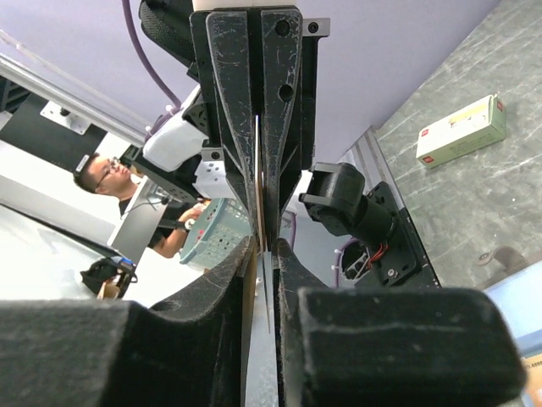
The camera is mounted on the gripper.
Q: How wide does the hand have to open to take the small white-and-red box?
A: 59 mm.
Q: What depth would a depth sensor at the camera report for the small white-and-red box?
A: 439 mm.
